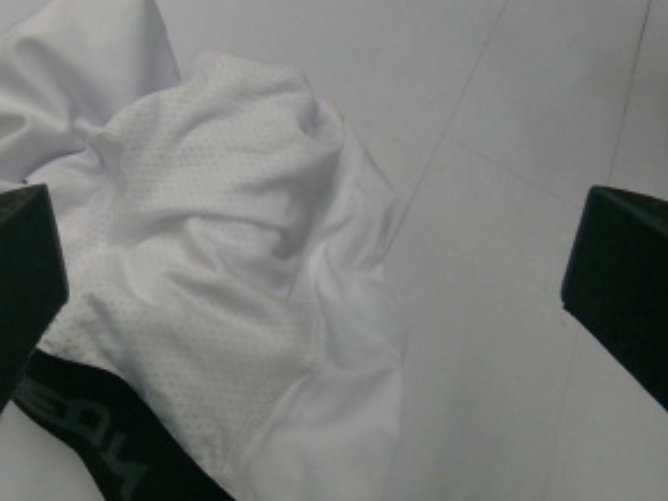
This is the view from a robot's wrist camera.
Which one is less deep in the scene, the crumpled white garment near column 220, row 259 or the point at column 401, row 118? The crumpled white garment near column 220, row 259.
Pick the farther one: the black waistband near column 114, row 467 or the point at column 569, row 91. The point at column 569, row 91.
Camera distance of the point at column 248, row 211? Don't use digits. Fifteen centimetres.
